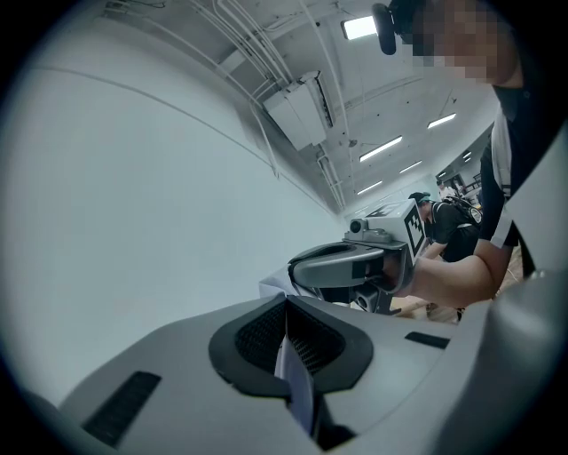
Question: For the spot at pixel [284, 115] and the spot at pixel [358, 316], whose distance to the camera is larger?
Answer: The spot at pixel [284, 115].

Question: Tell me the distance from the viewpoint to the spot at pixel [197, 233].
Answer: 34.2 centimeters.

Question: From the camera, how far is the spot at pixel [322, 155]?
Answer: 224.8 centimeters.

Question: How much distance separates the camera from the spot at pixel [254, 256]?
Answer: 50.1 centimeters.

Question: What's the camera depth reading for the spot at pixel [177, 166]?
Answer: 35.0 centimeters.

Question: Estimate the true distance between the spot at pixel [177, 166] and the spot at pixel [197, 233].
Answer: 24.1 centimeters.

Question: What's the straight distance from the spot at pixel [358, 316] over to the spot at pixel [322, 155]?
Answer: 267.7 centimeters.

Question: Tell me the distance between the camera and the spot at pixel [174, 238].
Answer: 28.0 centimeters.

